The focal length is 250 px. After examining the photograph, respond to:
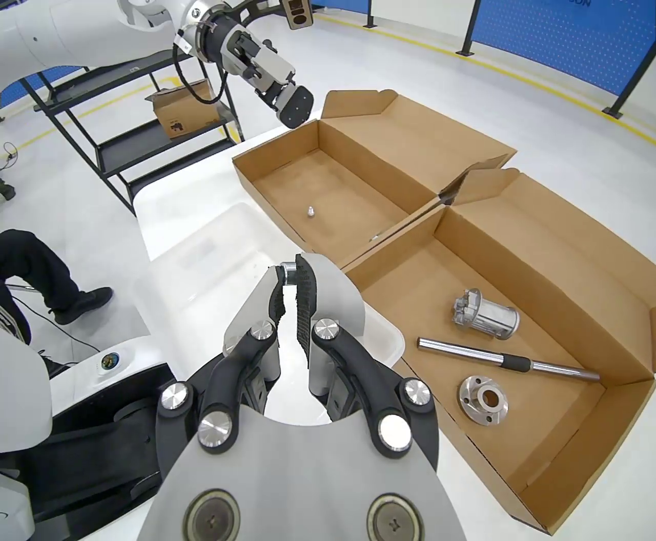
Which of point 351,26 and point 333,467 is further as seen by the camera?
point 351,26

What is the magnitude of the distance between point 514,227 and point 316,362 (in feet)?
1.46

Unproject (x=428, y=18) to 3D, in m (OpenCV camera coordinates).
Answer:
(1.217, -2.611, 2.405)

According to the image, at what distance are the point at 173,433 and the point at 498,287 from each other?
1.404 feet

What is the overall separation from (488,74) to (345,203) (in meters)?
2.71

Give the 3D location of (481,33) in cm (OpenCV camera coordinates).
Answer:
(161.9, -222.3, 213.7)

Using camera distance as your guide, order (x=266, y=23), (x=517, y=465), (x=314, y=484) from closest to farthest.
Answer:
(x=314, y=484)
(x=517, y=465)
(x=266, y=23)

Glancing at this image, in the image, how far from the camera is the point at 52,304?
3.345 feet

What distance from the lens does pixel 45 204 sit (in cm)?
169.1

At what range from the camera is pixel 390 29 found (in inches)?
106.62

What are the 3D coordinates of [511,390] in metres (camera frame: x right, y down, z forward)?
(0.247, 0.162, 0.290)

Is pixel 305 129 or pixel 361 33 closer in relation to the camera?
pixel 305 129

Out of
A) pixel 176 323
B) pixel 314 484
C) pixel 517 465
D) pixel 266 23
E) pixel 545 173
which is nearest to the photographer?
pixel 314 484

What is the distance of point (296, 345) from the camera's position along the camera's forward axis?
1.135 feet

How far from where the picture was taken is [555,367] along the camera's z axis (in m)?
0.28

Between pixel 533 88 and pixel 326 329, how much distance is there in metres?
3.04

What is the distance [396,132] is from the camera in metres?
0.53

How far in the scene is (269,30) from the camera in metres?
3.00

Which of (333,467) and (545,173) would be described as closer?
(333,467)

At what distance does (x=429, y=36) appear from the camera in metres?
2.53

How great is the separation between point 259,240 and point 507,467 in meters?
0.46

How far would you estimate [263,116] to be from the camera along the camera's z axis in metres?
1.92

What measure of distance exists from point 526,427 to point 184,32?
25.30 inches
